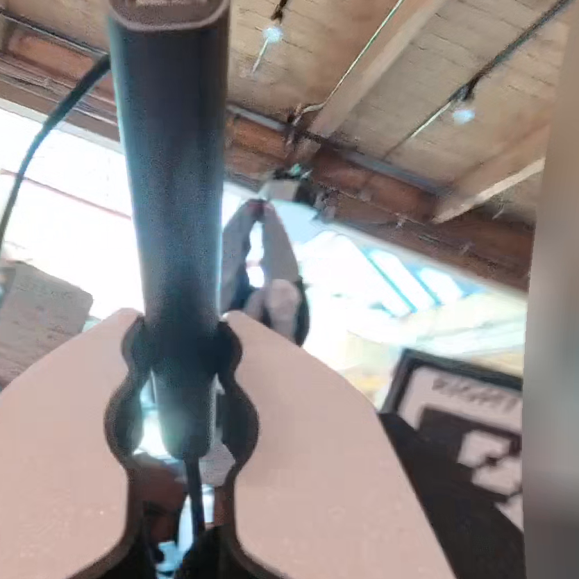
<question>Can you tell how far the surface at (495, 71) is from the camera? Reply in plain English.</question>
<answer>3657 mm or so.</answer>
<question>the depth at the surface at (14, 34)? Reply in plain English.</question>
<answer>The depth is 4290 mm.</answer>
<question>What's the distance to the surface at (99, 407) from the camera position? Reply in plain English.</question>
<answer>It's about 88 mm away.</answer>
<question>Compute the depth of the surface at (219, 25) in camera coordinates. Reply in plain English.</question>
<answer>The surface at (219, 25) sits about 75 mm away.</answer>
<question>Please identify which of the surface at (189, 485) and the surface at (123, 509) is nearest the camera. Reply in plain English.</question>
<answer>That's the surface at (123, 509).</answer>
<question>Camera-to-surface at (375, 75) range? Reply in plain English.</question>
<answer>The depth is 3463 mm.</answer>
